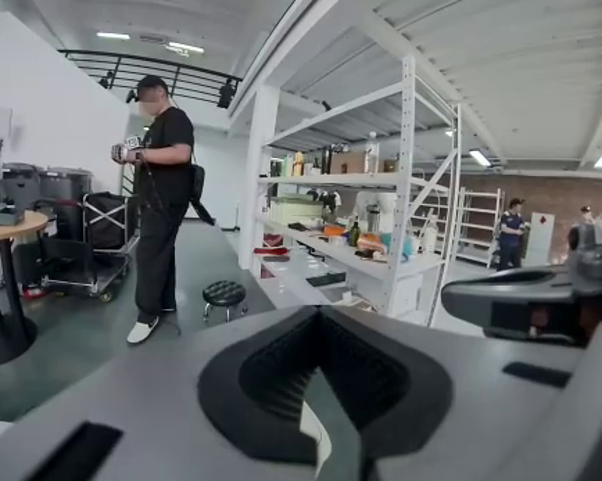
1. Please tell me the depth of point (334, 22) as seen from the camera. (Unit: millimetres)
995 millimetres.
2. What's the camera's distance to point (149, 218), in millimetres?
1127 millimetres.
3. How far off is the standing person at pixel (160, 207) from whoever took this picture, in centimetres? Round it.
113 centimetres.
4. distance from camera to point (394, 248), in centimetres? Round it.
83 centimetres.
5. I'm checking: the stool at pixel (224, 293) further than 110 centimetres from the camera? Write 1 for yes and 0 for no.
1
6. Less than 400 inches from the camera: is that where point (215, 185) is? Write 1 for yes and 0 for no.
1
